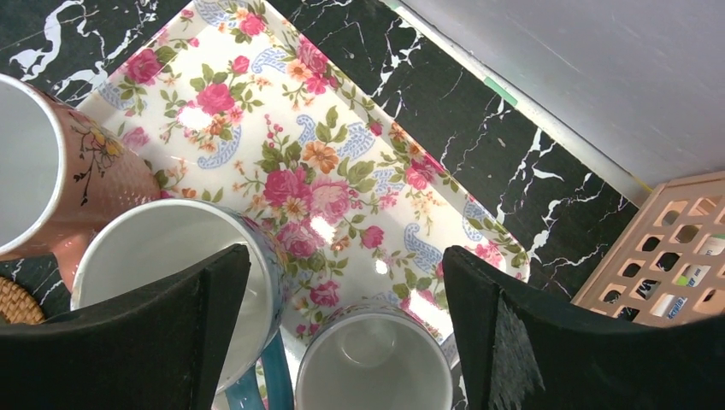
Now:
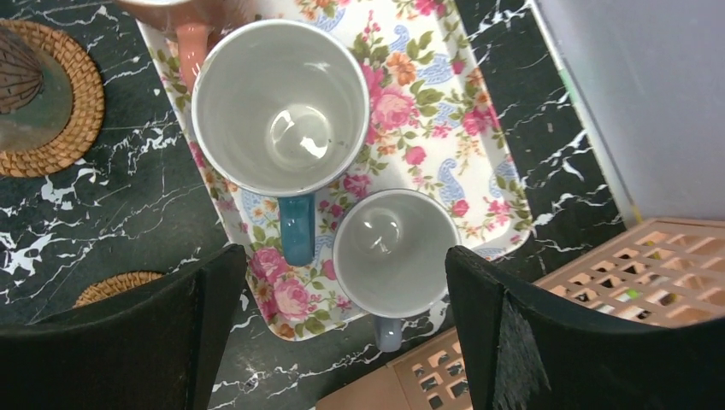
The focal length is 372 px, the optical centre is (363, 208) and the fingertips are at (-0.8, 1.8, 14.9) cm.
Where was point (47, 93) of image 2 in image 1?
out of view
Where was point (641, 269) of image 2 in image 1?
[673, 261]
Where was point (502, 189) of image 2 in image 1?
[480, 230]
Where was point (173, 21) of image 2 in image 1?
[47, 245]
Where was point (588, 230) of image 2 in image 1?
[596, 228]
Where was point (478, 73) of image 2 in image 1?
[397, 127]
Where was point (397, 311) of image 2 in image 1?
out of view
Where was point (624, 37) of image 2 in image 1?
[529, 25]
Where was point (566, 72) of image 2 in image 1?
[492, 77]
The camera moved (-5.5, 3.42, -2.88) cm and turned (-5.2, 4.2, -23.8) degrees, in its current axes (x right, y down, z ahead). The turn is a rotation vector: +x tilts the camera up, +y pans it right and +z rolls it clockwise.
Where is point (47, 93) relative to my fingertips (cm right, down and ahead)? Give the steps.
Match in image 1: out of view, so can't triangulate
Estimated depth: about 22.9 cm
Right of the camera: about -19.7 cm
Down from the camera: about -7.2 cm
From the fingertips = (right, down, depth) - fingertips = (-19.7, -7.2, 22.9) - (-0.8, 1.8, 14.9) = (-18.9, -9.0, 8.0) cm
Between the fingers? no
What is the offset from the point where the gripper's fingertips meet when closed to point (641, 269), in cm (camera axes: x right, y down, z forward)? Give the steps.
Match in image 1: (673, 261)
Lens distortion: small
Without the rotation = (673, 261) rotated by (5.2, -4.2, 23.8) degrees = (587, 332)
Disparity in y = 332 - 269 = 63 px
Pixels from centre = 332 - 208 = 124 px
Depth = (focal length * move down - pixels from centre * move ahead) / disparity = (372 * 3.42 - 124 * (-2.88)) / 63 = (1272.24 - (-357.12)) / 63 = 1629.36 / 63 = 25.9 cm
Right of the camera: about 19.7 cm
Down from the camera: about 4.3 cm
From the fingertips = (right, down, depth) - fingertips = (19.7, 4.3, 25.9) - (-0.8, 1.8, 14.9) = (20.5, 2.5, 11.0) cm
Between the fingers? no
